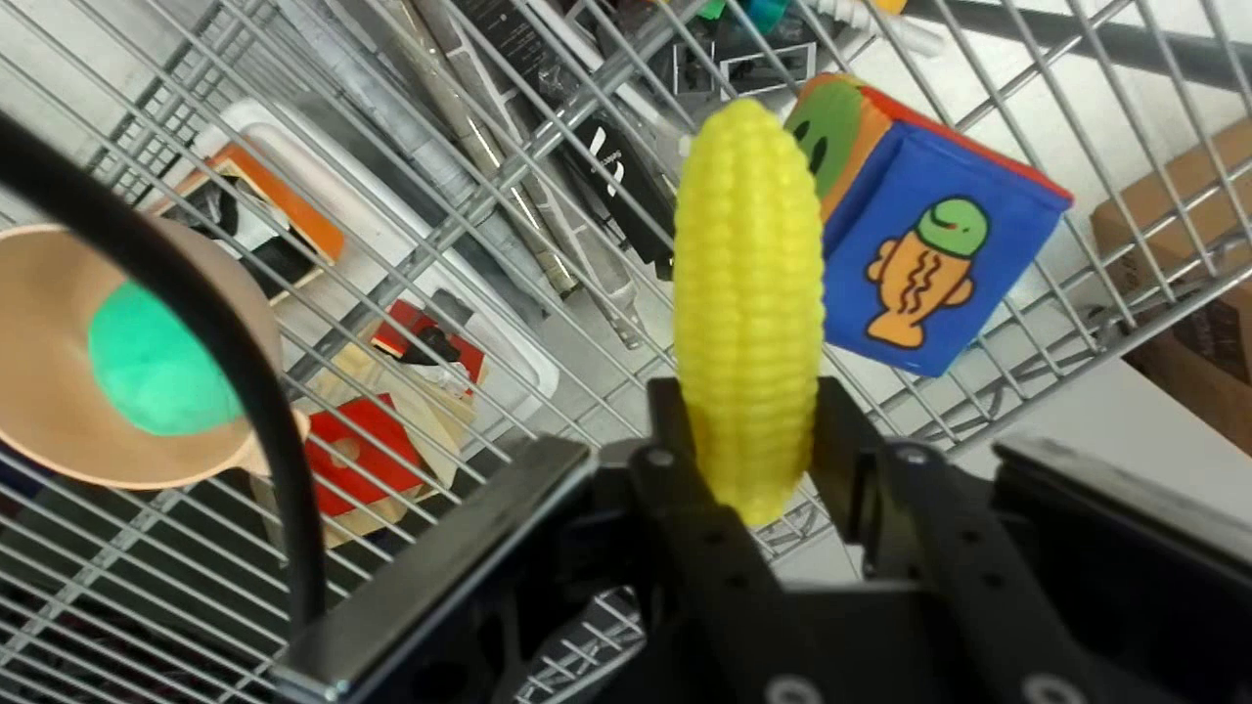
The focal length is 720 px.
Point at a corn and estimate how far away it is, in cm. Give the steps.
Pixel: (748, 294)
Edge pixels: (673, 313), (823, 313)
Size in the image = 823 - 673 = 150 px
Real size ≈ 3.2 cm
Depth = focal length * real size / size in the image = 720 * 3.2 / 150 = 15.4 cm
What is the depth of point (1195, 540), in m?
0.102
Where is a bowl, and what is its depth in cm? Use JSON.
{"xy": [44, 314], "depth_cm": 28.1}
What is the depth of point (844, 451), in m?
0.142
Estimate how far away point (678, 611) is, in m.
0.092
